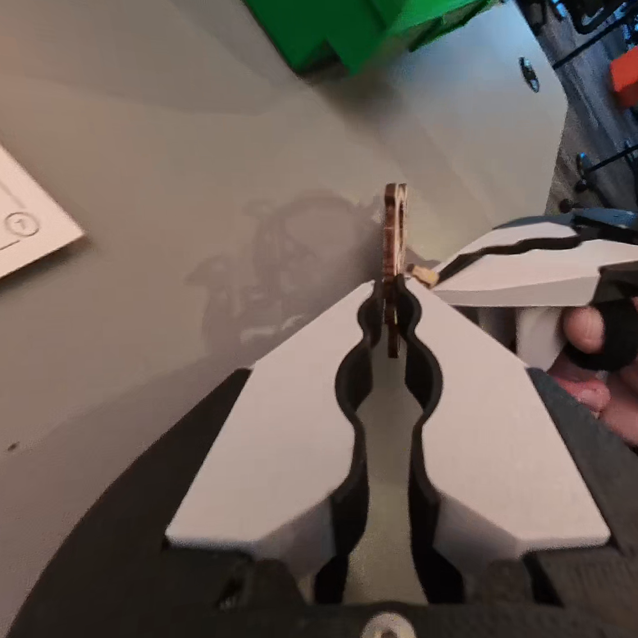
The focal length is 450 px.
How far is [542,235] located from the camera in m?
0.194

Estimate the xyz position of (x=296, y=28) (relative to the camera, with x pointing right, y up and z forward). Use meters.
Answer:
(-0.006, 0.119, 0.193)

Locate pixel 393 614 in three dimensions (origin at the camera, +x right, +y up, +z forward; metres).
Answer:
(0.009, -0.034, 0.050)

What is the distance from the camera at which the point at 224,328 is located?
0.509 ft

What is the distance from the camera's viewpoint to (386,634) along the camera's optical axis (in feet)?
0.164

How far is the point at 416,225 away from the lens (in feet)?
0.766

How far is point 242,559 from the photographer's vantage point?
2.50 inches

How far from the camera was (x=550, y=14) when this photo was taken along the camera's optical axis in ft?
9.637

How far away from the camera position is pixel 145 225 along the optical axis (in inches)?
5.91

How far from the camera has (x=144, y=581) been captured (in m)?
0.062

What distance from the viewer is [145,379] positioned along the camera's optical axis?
137mm
